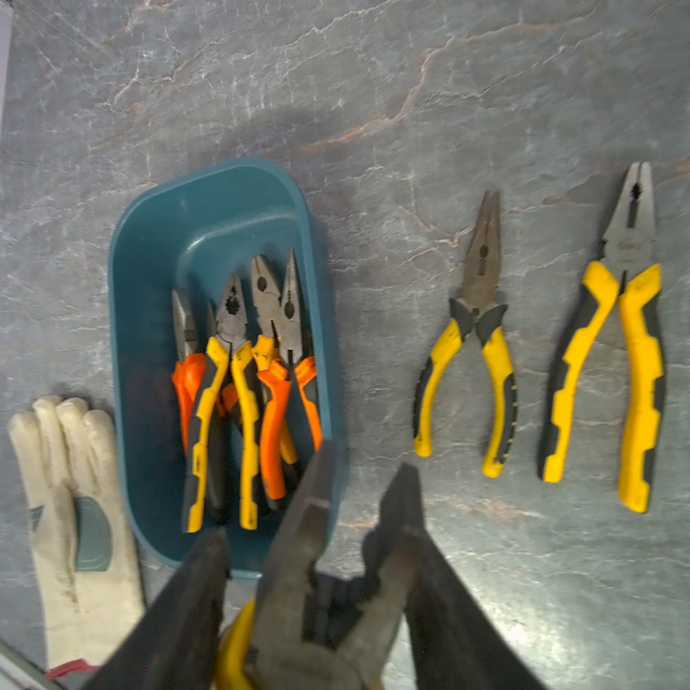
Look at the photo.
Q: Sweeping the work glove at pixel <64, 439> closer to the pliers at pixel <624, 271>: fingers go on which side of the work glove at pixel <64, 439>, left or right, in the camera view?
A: left
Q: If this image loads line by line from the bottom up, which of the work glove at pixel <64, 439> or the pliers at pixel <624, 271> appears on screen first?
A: the work glove
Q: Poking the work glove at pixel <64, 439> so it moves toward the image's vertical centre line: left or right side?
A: left
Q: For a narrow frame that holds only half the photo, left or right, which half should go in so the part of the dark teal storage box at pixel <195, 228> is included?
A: left
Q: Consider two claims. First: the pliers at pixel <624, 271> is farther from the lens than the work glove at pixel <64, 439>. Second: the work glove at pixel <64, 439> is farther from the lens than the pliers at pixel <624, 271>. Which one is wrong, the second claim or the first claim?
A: the first claim
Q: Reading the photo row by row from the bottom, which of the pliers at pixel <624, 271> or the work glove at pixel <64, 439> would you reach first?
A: the work glove
